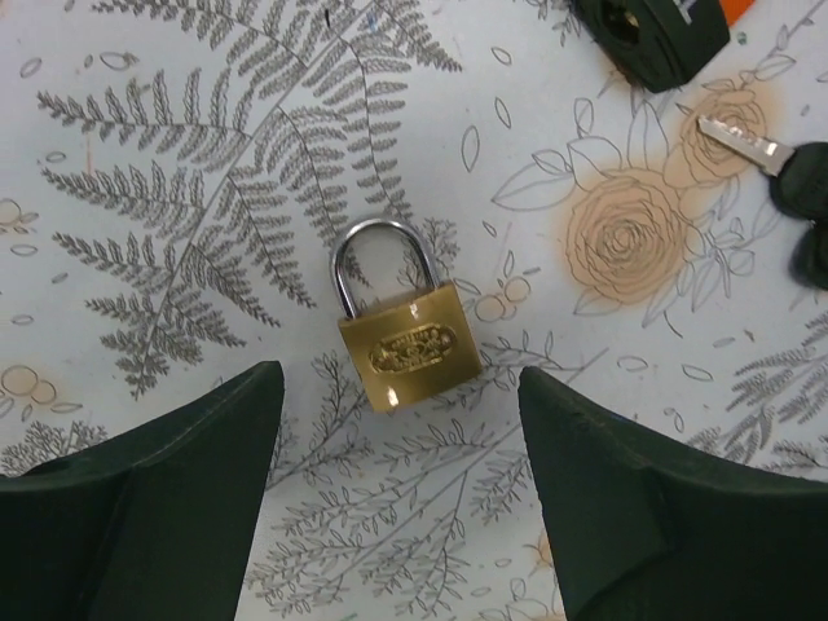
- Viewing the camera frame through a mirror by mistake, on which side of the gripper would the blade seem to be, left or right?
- Left.
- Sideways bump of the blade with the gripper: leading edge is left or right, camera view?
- Right.
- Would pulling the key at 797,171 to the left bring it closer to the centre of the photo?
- Yes.
